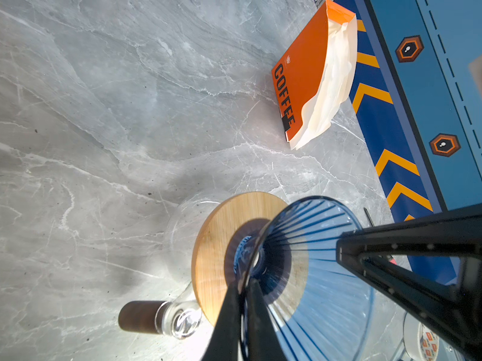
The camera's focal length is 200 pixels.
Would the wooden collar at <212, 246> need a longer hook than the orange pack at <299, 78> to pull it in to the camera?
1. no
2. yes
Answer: 1
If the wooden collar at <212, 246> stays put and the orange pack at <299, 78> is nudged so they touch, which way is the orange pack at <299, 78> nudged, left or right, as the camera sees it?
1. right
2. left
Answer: 2
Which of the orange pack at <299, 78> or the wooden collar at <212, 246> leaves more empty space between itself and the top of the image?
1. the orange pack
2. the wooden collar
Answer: 2
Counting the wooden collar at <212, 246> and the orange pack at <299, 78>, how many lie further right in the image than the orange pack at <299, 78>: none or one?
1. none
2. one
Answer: 1
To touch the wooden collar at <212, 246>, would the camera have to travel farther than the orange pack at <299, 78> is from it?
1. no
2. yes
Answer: 1
